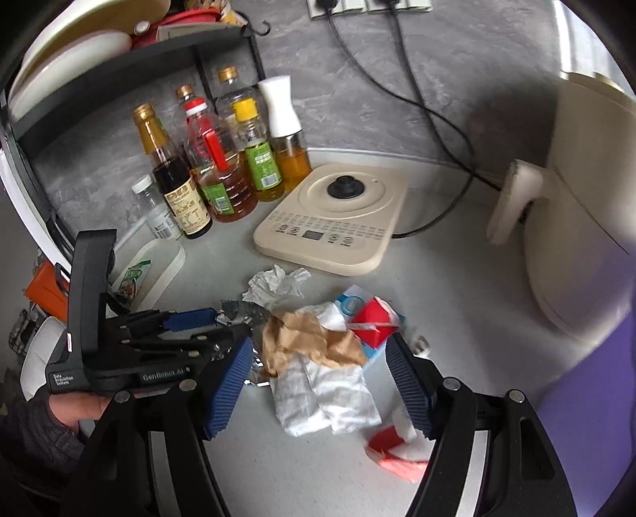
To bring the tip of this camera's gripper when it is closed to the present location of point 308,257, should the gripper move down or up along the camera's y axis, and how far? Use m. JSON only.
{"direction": "up", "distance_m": 0.053}

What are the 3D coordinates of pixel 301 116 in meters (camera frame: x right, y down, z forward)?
(-0.030, -0.280, 0.377)

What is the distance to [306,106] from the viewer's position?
0.358 m

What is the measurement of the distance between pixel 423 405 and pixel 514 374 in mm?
187

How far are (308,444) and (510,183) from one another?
1.022 ft

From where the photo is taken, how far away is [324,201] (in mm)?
335

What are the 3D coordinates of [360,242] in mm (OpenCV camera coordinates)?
(47, -32, 267)

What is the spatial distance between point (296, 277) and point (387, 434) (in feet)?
0.593

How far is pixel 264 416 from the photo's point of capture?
18.8cm

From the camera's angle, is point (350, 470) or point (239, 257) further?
point (239, 257)

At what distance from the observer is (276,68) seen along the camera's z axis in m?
0.311

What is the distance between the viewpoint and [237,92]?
32.6 cm

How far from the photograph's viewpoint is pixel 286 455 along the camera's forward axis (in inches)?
6.35

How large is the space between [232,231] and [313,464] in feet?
1.118

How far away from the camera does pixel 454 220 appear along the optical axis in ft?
0.993

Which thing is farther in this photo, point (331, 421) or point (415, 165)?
point (415, 165)

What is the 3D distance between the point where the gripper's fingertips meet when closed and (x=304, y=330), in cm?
2.6

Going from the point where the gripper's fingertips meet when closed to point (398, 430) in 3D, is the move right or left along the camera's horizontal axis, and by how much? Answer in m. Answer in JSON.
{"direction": "right", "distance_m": 0.061}

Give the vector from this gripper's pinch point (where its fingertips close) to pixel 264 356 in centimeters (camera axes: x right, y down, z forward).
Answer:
(-4.0, 2.5, 3.9)

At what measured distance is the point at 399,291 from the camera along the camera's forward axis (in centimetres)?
24.9

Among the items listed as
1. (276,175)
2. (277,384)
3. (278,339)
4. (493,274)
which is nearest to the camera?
(278,339)

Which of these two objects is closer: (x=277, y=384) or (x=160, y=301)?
(x=277, y=384)

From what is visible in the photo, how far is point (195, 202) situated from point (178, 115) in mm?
213

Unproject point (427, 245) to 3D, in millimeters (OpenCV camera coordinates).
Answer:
(136, -32, 282)

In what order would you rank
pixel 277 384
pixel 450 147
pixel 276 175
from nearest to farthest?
pixel 277 384 → pixel 450 147 → pixel 276 175

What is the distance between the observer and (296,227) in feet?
1.006

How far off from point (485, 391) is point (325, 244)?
228 mm
